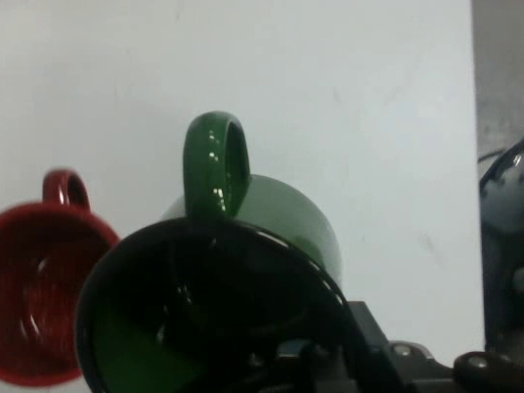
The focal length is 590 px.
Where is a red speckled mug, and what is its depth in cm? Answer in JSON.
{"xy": [21, 271], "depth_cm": 38.9}
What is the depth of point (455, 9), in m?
0.43
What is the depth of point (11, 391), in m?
0.41
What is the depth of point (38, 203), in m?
0.32
